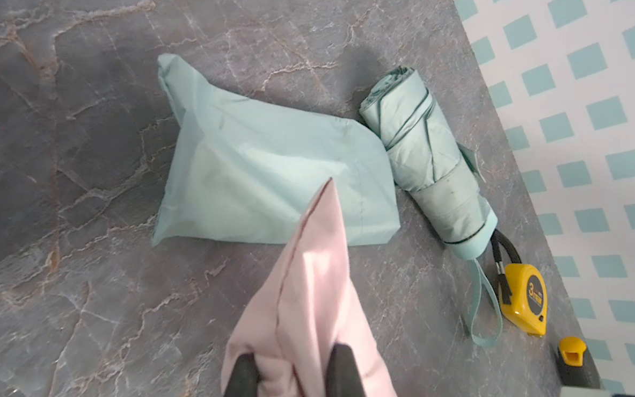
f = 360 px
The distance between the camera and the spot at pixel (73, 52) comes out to 16.1 centimeters.
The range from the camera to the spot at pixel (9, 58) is 14.4 centimeters.
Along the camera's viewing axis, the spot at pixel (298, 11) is 26.8 centimeters out.
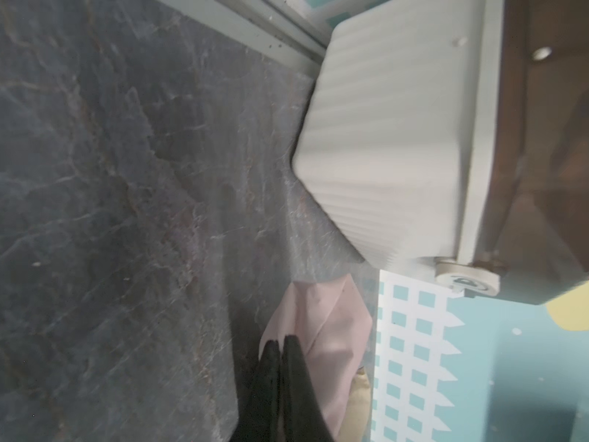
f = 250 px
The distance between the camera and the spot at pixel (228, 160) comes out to 15.5 centimeters.
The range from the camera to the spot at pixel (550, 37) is 13.7 centimeters.
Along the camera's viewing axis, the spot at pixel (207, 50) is 13.3 centimeters out.
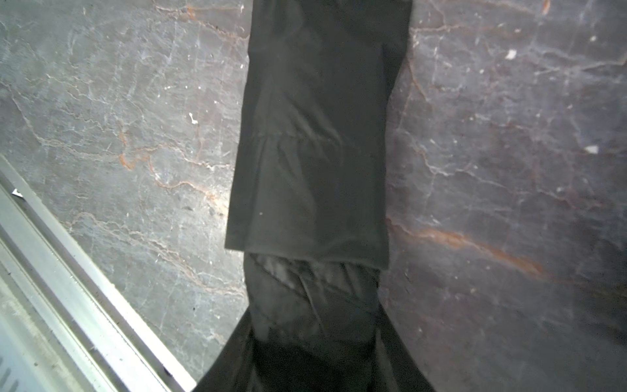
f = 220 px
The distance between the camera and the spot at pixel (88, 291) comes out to 15.3 centimeters.
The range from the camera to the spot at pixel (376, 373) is 6.1 centimeters.
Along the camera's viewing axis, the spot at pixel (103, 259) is 14.9 centimeters out.
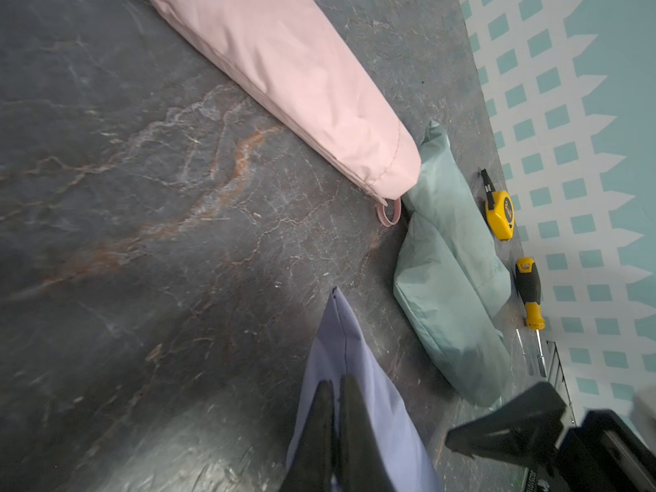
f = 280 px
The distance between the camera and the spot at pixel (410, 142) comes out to 19.5 centimeters.
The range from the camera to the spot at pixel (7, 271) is 9.1 centimeters.
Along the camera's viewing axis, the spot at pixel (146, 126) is 12.3 centimeters out.
